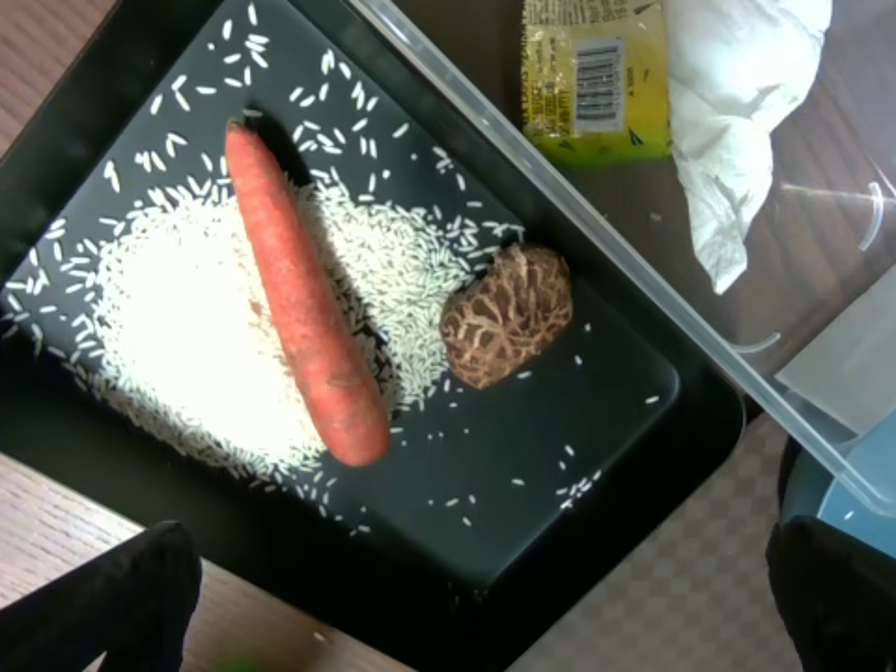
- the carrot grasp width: 0.023 meters
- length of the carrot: 0.133 meters
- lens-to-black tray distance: 0.308 meters
